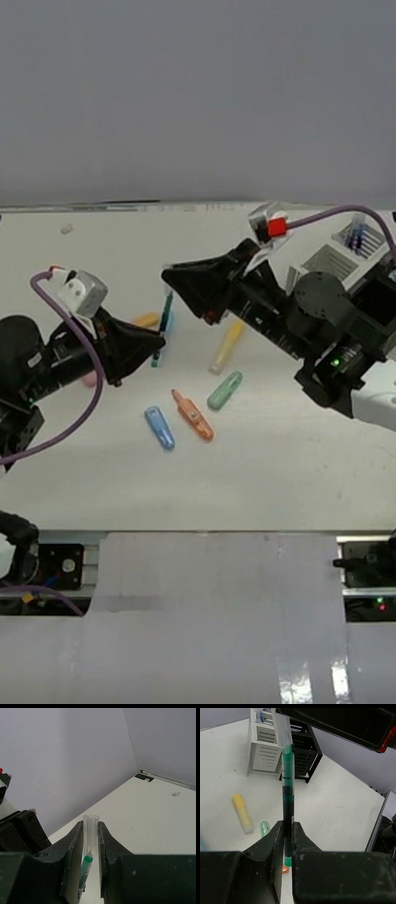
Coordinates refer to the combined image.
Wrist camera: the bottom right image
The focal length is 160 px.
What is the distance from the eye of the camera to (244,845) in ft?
1.270

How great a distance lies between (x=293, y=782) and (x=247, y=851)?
0.068 m

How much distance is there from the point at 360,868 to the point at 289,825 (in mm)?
110

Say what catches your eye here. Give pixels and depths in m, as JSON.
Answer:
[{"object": "green pen", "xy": [287, 785], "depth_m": 0.127}]

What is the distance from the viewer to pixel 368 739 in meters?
0.117

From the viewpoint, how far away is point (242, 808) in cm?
42.9

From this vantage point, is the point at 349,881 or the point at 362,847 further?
the point at 362,847

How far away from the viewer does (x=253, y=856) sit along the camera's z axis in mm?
69

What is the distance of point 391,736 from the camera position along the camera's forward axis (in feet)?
0.397

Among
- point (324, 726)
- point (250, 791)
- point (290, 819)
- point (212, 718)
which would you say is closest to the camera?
point (324, 726)

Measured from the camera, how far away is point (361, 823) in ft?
1.858

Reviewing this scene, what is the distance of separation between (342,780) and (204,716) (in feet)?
1.935

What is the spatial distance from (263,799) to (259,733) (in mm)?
204

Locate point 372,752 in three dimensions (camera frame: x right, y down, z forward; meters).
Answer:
(0.321, -0.228, 0.691)

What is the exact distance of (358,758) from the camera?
736 millimetres

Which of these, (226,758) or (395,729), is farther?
(226,758)

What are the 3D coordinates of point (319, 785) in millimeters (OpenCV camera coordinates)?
(82, -76, 609)

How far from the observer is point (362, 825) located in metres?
0.560
